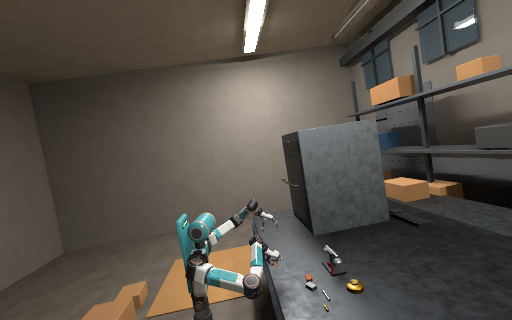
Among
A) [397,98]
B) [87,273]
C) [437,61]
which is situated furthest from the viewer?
[87,273]

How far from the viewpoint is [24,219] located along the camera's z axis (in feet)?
16.06

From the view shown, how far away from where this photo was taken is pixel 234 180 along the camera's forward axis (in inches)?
241.46

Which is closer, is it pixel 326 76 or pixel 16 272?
pixel 16 272

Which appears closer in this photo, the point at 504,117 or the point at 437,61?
the point at 504,117

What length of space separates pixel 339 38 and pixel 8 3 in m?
6.07

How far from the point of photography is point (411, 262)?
1.57m

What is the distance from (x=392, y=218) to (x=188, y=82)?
5.32m

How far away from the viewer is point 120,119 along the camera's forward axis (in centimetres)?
580.3

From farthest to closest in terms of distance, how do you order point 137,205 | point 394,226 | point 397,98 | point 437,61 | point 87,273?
point 137,205
point 87,273
point 437,61
point 397,98
point 394,226

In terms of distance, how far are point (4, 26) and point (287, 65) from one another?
5246 mm

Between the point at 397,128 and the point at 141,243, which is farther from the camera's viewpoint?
the point at 141,243

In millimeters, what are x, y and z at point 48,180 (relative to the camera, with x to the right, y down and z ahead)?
(-4957, 490, 5689)

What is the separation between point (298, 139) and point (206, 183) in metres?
4.26

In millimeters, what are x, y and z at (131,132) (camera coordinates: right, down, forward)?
(-3053, -674, 5839)

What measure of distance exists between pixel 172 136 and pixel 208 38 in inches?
96.56

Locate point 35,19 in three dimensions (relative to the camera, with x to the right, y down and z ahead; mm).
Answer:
(-3171, -2021, 3425)

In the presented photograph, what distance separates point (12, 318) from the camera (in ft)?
10.73

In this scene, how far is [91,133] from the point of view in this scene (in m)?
5.75

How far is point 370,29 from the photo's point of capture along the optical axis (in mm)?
5301

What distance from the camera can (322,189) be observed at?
2239 mm

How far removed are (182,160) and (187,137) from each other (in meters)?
0.59

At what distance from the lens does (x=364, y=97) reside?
5.96 m
